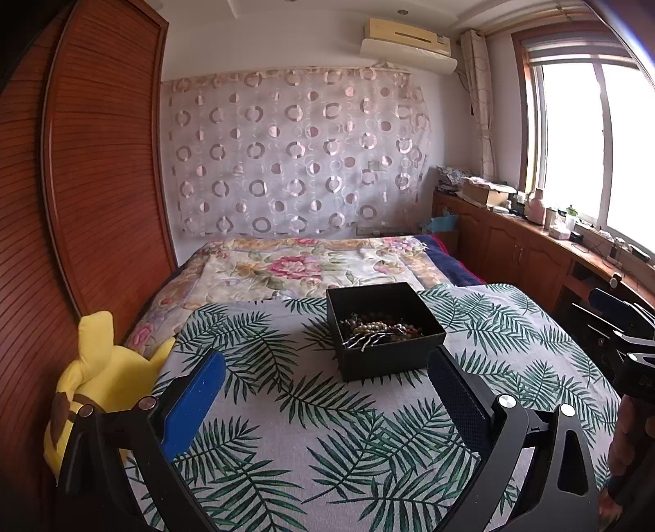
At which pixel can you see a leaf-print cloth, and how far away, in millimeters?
(328, 430), 225 millimeters

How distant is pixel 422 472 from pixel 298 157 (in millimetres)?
2097

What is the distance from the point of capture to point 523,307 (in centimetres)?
39.5

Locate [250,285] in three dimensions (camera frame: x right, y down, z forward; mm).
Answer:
(-325, 31, 1040)

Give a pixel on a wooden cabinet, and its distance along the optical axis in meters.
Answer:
(532, 246), 1.109 meters

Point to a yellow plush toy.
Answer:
(94, 385)

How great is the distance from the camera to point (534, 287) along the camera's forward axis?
3.690 feet

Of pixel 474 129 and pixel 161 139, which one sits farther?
pixel 474 129

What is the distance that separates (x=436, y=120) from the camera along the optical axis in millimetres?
1816

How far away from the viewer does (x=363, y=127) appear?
71.35 inches

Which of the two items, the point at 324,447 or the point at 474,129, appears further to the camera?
the point at 474,129

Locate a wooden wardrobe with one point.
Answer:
[90, 164]

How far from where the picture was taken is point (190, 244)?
81.01 inches

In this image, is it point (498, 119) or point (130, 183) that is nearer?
point (130, 183)

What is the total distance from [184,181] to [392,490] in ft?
7.628

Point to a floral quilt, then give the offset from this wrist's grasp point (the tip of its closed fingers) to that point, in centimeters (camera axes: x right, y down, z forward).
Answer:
(295, 266), offset (-15.4, -9.3, 108.9)

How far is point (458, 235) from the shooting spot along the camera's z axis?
1.841m

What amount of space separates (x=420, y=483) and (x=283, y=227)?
6.970ft

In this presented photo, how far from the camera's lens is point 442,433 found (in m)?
0.208

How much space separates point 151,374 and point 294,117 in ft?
6.508

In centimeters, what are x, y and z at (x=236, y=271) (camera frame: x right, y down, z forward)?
(-42.6, -3.3, 113.6)

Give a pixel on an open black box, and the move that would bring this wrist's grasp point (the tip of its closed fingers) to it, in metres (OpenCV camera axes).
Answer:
(385, 356), offset (0.066, 0.053, 0.139)

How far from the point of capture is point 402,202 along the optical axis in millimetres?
2132
